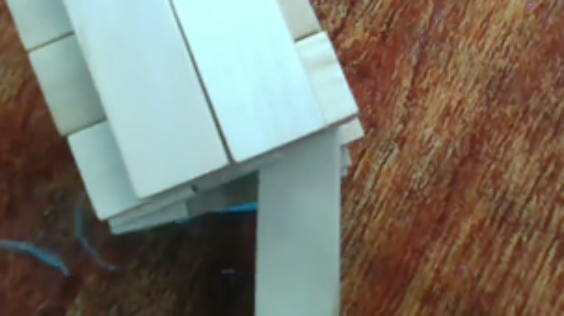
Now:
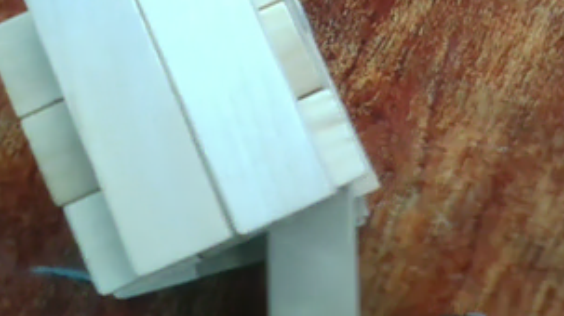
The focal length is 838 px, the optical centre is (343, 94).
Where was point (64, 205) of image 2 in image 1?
[68, 134]
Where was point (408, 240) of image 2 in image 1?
[388, 193]
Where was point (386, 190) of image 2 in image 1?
[368, 146]
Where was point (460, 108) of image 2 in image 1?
[442, 69]
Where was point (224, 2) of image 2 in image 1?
out of view
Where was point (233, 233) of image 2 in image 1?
[230, 160]
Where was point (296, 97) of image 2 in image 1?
[294, 38]
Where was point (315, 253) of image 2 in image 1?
[304, 193]
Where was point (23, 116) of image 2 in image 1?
[31, 49]
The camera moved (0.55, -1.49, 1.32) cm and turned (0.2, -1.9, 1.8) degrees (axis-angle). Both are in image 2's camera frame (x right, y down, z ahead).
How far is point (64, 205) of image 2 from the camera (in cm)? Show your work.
In image 1: (68, 134)
Lens distortion: small
Corrected for the turn = (68, 134) rotated by (-0.2, 1.9, -1.8) degrees = (100, 145)
Disparity in y = 145 − 205 = -60 px
Pixels from centre = 145 − 94 = 51 px
Depth = (focal length × move down − pixels from centre × move ahead) / disparity = (838 × (-1.49) − 51 × 1.32) / (-60) = (-1248.62 − 67.32) / (-60) = -1315.94 / (-60) = 21.9 cm
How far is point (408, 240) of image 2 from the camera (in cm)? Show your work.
In image 1: (388, 193)
Lens distortion: small
Corrected for the turn = (388, 193) rotated by (-0.2, 1.9, -1.8) degrees = (419, 194)
Disparity in y = 194 − 240 = -46 px
Pixels from centre = 194 − 94 = 100 px
Depth = (focal length × move down − pixels from centre × move ahead) / disparity = (838 × (-1.49) − 100 × 1.32) / (-46) = (-1248.62 − 132) / (-46) = -1380.62 / (-46) = 30.0 cm
